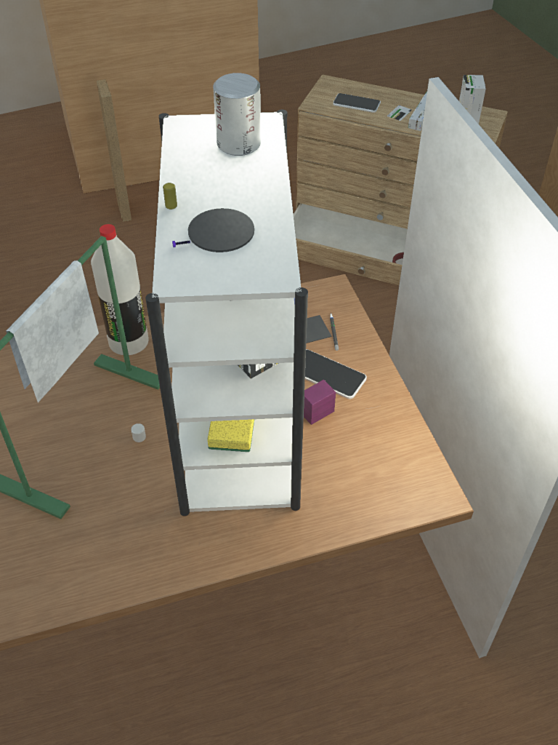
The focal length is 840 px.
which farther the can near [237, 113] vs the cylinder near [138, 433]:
the cylinder
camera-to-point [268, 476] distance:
1.60 m
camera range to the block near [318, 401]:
1.66 m
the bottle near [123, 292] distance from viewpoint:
1.69 m
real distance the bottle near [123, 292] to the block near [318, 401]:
0.45 m
